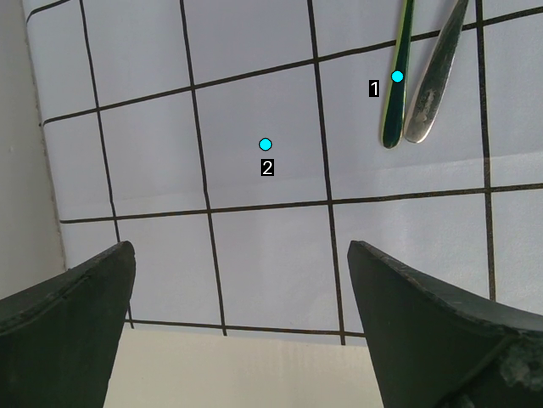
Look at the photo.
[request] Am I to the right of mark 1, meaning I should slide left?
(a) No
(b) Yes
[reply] (a) No
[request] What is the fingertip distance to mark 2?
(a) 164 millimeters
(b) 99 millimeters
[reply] (b) 99 millimeters
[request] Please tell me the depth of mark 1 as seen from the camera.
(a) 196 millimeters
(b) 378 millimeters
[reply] (a) 196 millimeters
